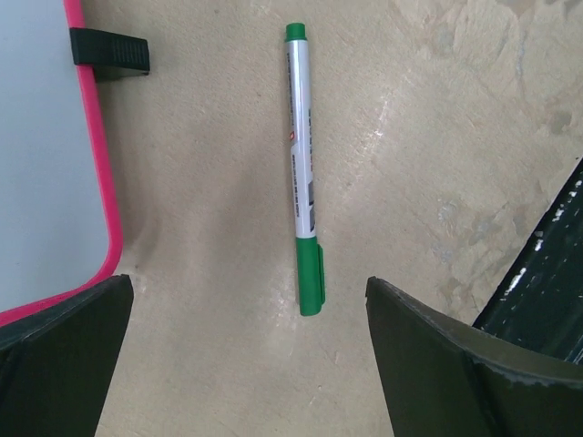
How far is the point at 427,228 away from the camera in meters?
0.216

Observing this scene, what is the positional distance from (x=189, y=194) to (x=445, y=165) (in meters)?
0.134

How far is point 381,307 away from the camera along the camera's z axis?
0.425 feet

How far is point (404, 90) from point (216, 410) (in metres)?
0.200

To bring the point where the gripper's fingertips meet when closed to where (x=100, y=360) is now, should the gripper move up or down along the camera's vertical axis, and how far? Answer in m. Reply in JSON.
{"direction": "down", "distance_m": 0.018}

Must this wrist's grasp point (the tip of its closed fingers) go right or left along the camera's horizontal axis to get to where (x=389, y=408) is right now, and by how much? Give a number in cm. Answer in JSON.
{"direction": "right", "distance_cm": 4.7}

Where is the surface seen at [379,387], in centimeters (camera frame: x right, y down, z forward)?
(5.1, 9.9, 23.2)

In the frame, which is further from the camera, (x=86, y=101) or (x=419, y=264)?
(x=419, y=264)

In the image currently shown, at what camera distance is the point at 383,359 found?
5.02 inches

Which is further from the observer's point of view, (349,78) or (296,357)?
(296,357)

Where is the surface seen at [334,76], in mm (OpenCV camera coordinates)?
(21, -69, 192)

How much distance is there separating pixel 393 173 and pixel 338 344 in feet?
0.326

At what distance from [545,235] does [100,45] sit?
242 millimetres

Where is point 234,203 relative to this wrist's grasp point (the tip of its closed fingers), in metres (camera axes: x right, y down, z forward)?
(-0.012, -0.033, 0.049)

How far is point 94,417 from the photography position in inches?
4.43

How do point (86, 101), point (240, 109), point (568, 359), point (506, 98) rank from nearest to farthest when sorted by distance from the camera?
point (86, 101)
point (240, 109)
point (506, 98)
point (568, 359)

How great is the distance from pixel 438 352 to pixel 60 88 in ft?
0.514

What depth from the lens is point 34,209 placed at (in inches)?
5.68

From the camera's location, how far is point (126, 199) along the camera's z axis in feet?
0.614

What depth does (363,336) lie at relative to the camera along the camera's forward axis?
0.733ft

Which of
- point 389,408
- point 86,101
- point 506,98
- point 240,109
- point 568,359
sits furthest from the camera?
point 568,359

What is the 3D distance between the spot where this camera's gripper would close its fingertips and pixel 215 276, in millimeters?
60

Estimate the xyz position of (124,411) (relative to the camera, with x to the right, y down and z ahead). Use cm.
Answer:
(-9.3, 10.7, 20.9)

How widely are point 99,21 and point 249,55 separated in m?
0.068

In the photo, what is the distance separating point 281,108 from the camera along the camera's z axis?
0.191 m

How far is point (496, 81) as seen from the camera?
206mm

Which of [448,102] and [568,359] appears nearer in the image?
[448,102]
